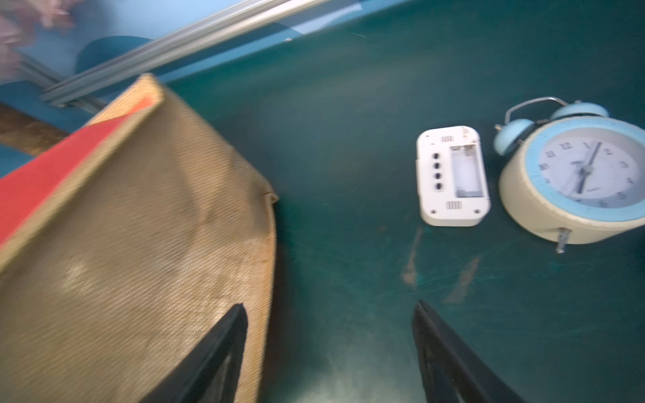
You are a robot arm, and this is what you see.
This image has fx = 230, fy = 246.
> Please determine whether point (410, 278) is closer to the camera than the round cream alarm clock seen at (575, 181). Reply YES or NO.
NO
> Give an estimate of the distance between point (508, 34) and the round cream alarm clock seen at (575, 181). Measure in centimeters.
21.2 cm
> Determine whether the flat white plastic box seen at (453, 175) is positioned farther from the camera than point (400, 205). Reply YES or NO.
NO
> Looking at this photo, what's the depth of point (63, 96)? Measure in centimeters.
56.4 cm
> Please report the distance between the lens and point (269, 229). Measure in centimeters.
26.3 cm
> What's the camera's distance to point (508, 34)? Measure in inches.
10.8 in
